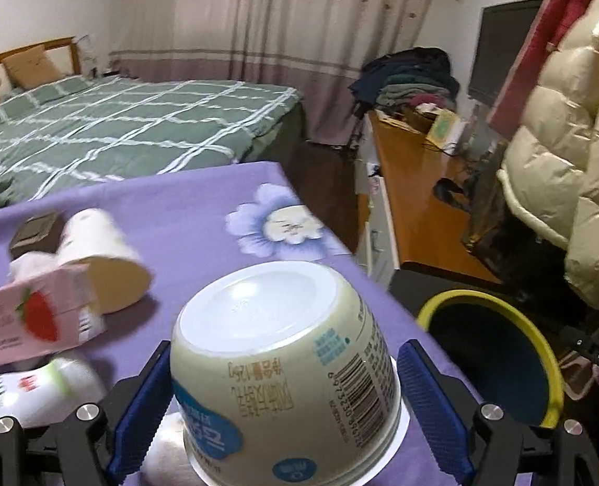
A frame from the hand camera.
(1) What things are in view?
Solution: Upturned tub, pink carton, bed, curtains, wooden cabinet, clothes, yellow-rimmed bin
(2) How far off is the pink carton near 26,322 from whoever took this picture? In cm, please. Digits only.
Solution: 14.0
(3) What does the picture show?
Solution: A gripper is at an upside-down printed tub over a purple surface in a bedroom.
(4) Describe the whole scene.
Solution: In the foreground, a gripper's two fingers are either side of an upturned tub with a barcode, above a purple floral cloth with a pink carton and other small items on the left. Behind it are a bed with a green and white cover and long curtains. On the right are a wooden-topped cabinet with piled clothes, a cream padded jacket and a yellow-rimmed bin.
